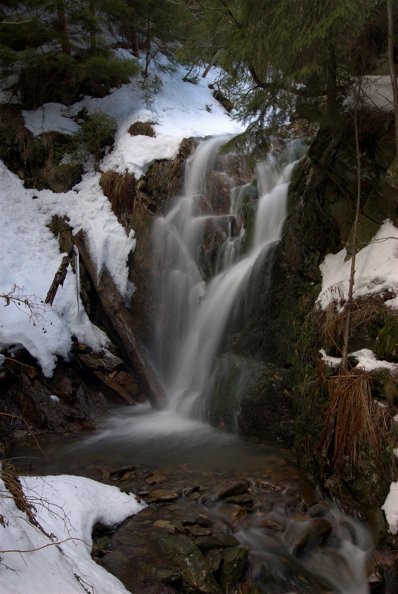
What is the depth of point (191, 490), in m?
4.152
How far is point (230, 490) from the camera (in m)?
4.090
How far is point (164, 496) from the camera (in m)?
4.047
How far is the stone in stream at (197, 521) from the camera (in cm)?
359.4
